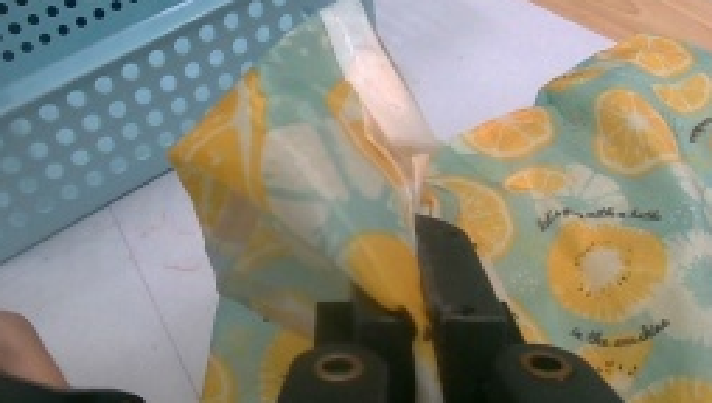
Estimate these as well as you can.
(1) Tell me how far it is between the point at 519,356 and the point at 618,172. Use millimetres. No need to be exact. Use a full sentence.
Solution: The 3D distance between the point at 519,356 and the point at 618,172 comes to 224 millimetres.
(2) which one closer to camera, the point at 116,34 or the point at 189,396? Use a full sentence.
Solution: From the camera's viewpoint, the closer of the point at 116,34 and the point at 189,396 is the point at 189,396.
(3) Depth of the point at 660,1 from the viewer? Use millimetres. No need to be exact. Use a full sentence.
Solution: From the viewpoint of this photo, the point at 660,1 is 424 millimetres away.
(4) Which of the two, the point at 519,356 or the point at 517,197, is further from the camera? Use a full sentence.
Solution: Of the point at 519,356 and the point at 517,197, the one farther from the camera is the point at 517,197.
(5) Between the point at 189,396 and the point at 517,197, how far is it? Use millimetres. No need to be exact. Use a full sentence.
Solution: The Euclidean distance from the point at 517,197 to the point at 189,396 measures 169 millimetres.
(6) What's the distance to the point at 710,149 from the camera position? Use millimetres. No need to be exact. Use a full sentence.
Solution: By my estimate, the point at 710,149 is 284 millimetres from the camera.
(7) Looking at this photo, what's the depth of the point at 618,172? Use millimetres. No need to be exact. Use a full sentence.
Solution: The camera depth at the point at 618,172 is 272 millimetres.
